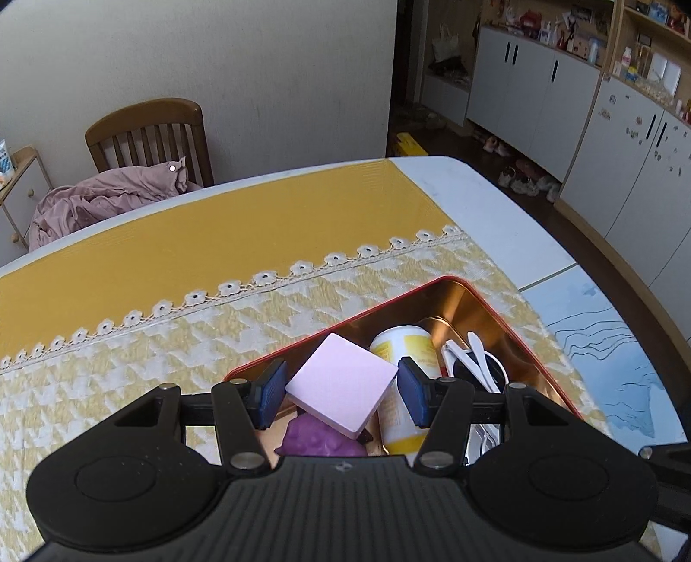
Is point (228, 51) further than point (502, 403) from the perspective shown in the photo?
Yes

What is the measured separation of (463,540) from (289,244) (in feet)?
1.030

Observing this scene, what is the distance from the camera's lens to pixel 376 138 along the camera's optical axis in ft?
3.924

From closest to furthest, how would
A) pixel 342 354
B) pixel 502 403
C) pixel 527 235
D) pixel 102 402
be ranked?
pixel 502 403
pixel 342 354
pixel 102 402
pixel 527 235

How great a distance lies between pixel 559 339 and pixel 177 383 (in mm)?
351

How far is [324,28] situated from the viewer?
786mm

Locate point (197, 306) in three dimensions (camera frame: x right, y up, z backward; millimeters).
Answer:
(-134, -17, -277)

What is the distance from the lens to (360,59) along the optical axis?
91.7 cm

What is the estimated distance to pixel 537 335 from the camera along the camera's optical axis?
26.3cm

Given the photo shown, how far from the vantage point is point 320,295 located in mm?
290

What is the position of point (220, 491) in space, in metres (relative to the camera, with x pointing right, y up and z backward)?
(-0.024, -0.039, -0.050)

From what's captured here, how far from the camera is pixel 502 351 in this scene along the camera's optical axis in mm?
208

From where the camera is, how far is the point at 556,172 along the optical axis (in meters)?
1.598

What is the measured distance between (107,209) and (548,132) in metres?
2.213

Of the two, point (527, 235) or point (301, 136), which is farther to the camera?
point (301, 136)

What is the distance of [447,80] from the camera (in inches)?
85.45

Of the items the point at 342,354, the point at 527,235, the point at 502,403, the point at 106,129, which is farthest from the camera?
the point at 106,129

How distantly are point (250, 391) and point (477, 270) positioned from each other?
0.903 feet

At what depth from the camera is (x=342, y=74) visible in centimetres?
94.0

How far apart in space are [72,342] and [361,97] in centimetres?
114.5

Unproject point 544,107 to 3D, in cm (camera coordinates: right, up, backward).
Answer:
(123.8, 110.9, -146.5)

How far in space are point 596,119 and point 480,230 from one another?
5.565ft

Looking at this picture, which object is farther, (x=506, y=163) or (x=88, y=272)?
(x=506, y=163)
